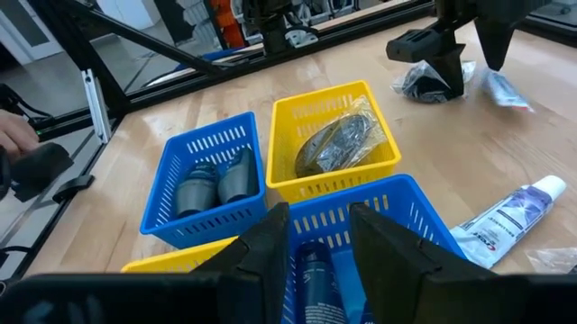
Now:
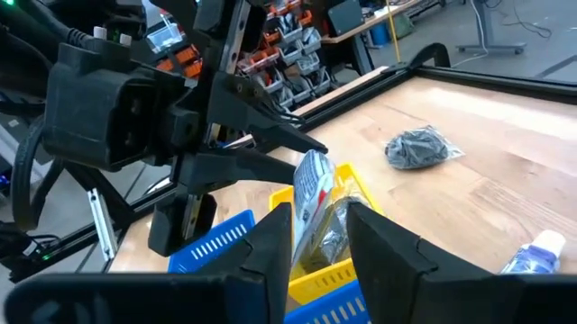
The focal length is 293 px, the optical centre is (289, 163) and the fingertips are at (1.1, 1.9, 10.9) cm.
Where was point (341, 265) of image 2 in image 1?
[337, 174]
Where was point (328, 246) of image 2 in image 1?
[326, 160]
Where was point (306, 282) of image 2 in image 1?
[296, 184]
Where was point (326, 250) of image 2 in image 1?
[324, 164]
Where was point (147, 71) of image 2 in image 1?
out of view
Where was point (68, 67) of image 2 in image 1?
out of view
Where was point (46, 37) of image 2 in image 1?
out of view
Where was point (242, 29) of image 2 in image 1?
out of view
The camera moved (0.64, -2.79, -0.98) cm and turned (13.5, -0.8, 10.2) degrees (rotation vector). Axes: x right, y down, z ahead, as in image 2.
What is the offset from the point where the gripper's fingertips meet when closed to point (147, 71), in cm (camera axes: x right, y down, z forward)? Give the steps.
Match in image 1: out of view, so can't triangulate
Estimated depth ≈ 16.7 cm
Right of the camera = (x - centre x) * depth / focal length = (147 - 289) * 16.7 / 293 = -8.1 cm
Down from the camera = (y - centre y) * depth / focal length = (71 - 163) * 16.7 / 293 = -5.2 cm
From the fingertips = (right, down, depth) - fingertips = (-8.1, -5.2, 16.7) - (1.1, 1.9, 10.9) = (-9.2, -7.1, 5.8) cm
Between the fingers? no
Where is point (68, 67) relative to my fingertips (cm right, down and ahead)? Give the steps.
Match in image 1: out of view, so can't triangulate
Estimated depth ≈ 13.2 cm
Right of the camera ≈ -10.1 cm
Down from the camera ≈ -4.4 cm
From the fingertips = (right, down, depth) - fingertips = (-10.1, -4.4, 13.2) - (1.1, 1.9, 10.9) = (-11.2, -6.3, 2.3) cm
Between the fingers? no
